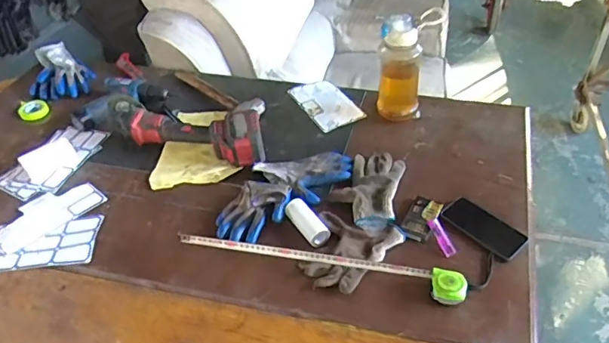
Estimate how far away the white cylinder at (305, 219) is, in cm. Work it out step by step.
Endpoints: (289, 201), (325, 243)
Physical size ~ 10.4 cm
Size in the image = sqrt((325 - 289)**2 + (243 - 201)**2) = 55 px
Focal length ~ 500 px
Depth = focal length * physical size / size in the image = 500 * 10.4 / 55 = 94.5 cm
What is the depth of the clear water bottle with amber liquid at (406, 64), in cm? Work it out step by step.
Endpoints: (432, 7), (398, 121)
Physical size ~ 26.6 cm
Size in the image = sqrt((432 - 398)**2 + (121 - 7)**2) = 119 px
Depth = focal length * physical size / size in the image = 500 * 26.6 / 119 = 111.8 cm
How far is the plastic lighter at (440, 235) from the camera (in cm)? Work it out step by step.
Endpoints: (431, 220), (451, 256)
Physical size ~ 7.6 cm
Size in the image = sqrt((451 - 431)**2 + (256 - 220)**2) = 41 px
Depth = focal length * physical size / size in the image = 500 * 7.6 / 41 = 92.7 cm
